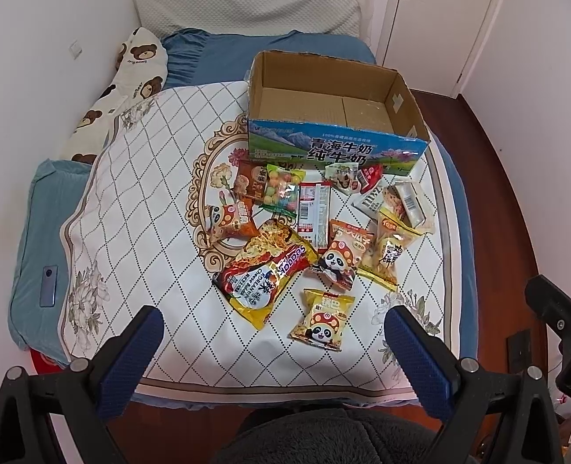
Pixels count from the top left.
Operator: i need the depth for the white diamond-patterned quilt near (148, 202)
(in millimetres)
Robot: 375 mm
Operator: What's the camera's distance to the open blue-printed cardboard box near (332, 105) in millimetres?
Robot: 461 mm
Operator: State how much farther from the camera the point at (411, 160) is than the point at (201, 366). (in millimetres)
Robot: 55 mm
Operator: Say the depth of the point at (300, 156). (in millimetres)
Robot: 369 mm
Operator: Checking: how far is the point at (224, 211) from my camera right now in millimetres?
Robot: 339 mm
